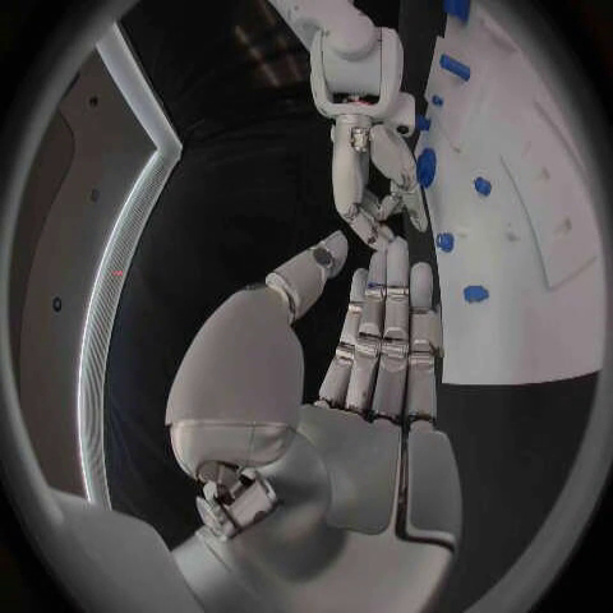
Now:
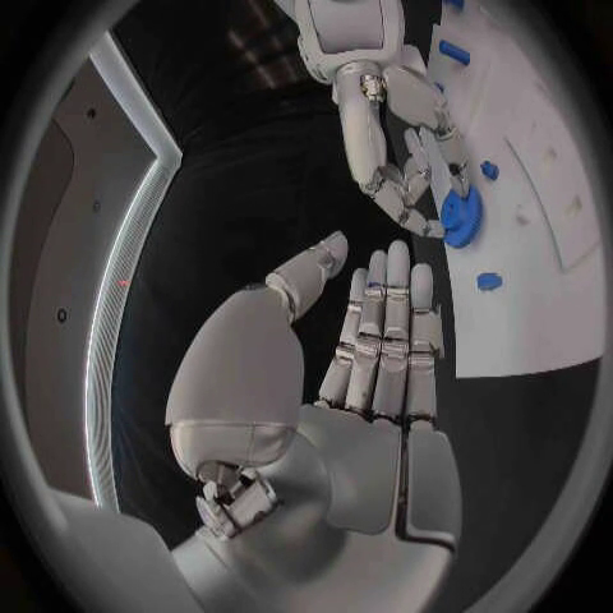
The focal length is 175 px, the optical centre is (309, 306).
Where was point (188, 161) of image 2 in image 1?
[188, 154]
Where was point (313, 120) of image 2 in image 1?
[315, 120]
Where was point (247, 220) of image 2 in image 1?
[245, 216]
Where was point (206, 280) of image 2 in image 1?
[202, 274]
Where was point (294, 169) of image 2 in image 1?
[294, 168]
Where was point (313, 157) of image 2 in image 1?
[313, 157]
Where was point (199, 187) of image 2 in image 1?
[199, 180]
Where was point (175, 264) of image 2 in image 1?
[172, 257]
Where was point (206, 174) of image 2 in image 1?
[206, 168]
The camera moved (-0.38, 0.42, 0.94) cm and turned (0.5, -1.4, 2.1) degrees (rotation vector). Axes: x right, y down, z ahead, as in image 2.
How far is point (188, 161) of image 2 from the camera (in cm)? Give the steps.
Same point in image 1: (188, 154)
Lens distortion: too large to triangulate
Depth ~ 128.3 cm
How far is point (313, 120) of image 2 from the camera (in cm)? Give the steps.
Same point in image 1: (315, 120)
Lens distortion: small
With the camera's turn undone = (315, 120) rotated by (-0.5, 1.4, -2.1) degrees = (312, 123)
Parallax in y = 123 - 120 = 3 px, too small to triangulate
Depth ~ 105.6 cm
